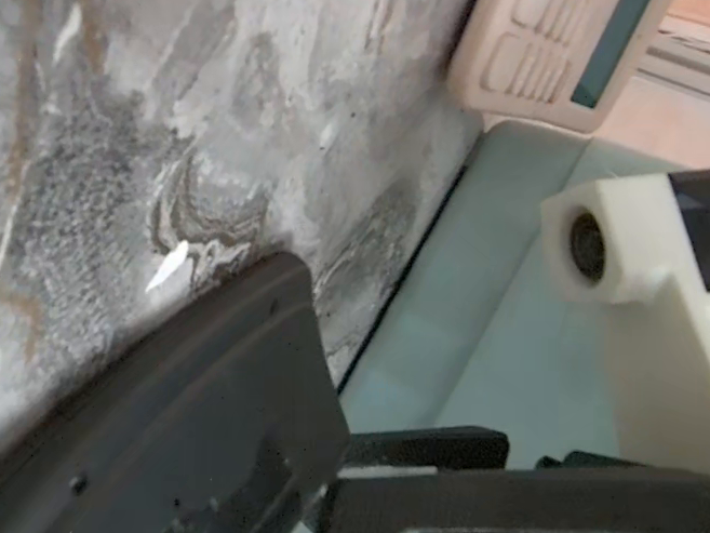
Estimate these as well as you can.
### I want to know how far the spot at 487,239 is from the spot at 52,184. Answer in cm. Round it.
28 cm

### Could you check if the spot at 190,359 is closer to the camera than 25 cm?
yes

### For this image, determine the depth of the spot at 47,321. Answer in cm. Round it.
11 cm

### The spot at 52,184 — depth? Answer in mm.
93 mm

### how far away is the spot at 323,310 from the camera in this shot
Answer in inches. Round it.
10 in

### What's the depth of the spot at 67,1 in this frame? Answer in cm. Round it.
8 cm

